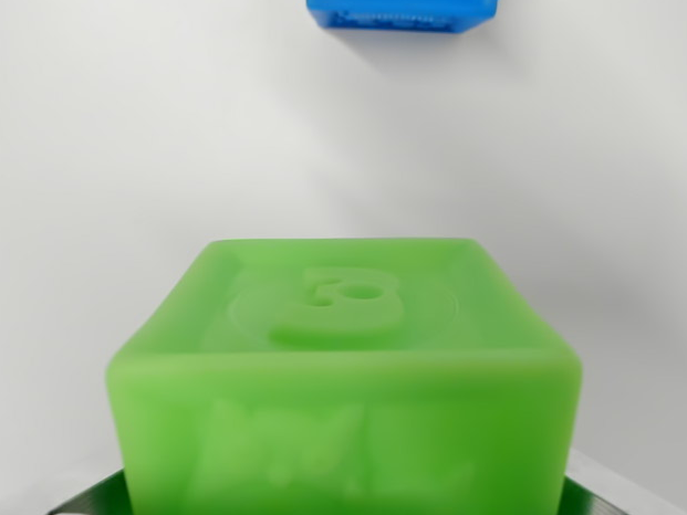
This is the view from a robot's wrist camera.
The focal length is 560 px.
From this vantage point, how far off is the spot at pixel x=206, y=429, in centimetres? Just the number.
7.5

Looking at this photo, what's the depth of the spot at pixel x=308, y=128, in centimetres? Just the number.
21.7

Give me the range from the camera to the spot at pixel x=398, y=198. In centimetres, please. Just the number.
22.4

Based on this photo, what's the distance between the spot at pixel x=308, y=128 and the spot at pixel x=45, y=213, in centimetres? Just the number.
11.0

